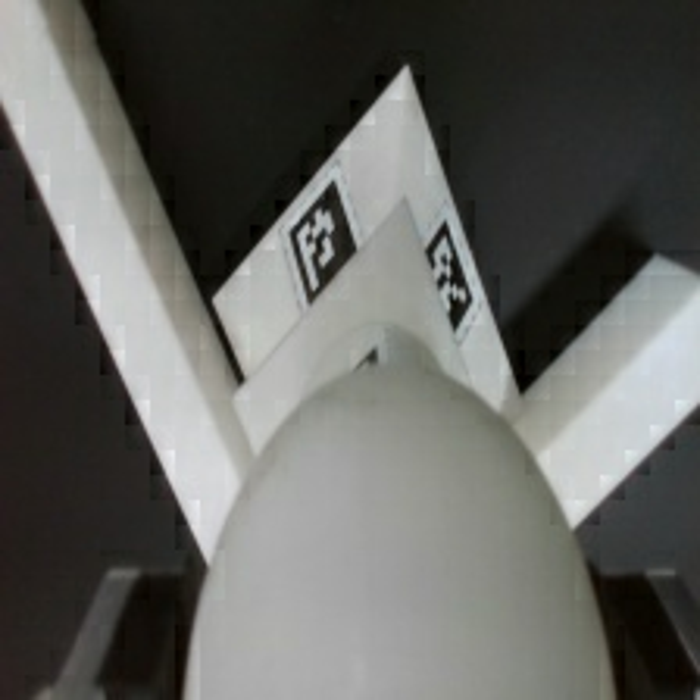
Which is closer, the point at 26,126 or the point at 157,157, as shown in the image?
the point at 26,126

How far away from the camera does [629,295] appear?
0.19 m

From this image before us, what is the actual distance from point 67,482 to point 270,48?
5.17 inches

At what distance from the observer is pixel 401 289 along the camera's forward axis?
0.426 feet

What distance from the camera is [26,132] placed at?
0.520ft

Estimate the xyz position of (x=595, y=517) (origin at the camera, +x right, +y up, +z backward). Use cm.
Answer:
(10.1, -4.1, -20.9)

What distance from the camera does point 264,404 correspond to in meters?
0.13

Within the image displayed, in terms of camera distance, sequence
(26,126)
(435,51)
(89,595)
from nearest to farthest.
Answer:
(26,126) → (435,51) → (89,595)

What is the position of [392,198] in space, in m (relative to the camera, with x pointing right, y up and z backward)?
(0.013, 0.029, -0.175)

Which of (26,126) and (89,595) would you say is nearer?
(26,126)

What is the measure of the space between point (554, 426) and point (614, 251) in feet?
0.17

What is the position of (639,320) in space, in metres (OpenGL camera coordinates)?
(0.101, 0.005, -0.177)

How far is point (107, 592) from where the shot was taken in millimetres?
77

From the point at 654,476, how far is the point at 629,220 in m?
0.06

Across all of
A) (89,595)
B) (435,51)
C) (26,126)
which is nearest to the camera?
(26,126)

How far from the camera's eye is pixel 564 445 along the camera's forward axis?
172 millimetres

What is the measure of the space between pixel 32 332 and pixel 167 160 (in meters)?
0.07

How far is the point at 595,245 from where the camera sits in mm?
192

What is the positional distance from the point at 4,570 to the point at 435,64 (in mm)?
215

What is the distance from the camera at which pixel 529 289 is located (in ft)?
0.64

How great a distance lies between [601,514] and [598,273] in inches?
2.30

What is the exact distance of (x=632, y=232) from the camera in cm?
19.2

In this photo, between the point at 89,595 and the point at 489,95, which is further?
the point at 89,595
